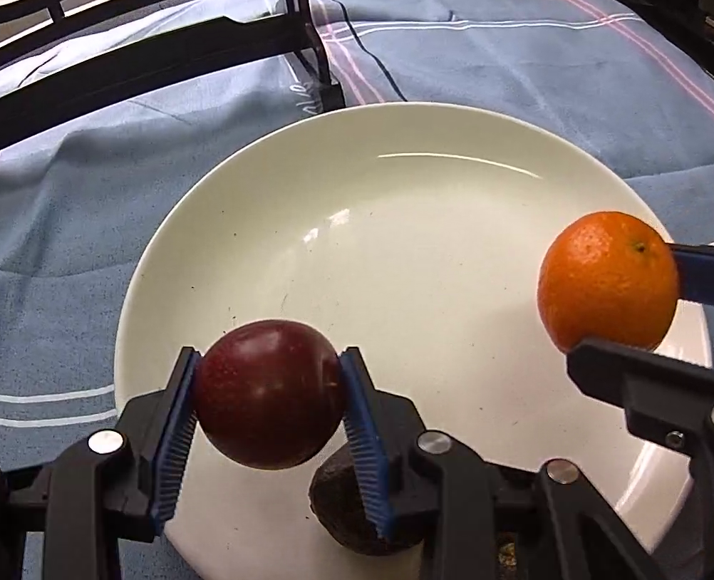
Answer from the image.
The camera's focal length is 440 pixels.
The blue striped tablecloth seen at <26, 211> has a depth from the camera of 0.231 m.
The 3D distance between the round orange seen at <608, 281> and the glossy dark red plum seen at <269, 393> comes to 0.086 m.
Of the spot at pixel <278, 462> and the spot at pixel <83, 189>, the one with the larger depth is the spot at pixel <83, 189>.
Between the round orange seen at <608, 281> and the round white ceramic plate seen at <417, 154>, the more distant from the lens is the round white ceramic plate.
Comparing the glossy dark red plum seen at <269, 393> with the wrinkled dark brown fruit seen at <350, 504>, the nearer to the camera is the glossy dark red plum.
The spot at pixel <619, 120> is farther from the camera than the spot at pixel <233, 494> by 0.145 m.
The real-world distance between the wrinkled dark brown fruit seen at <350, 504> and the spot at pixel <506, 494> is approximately 0.065 m.
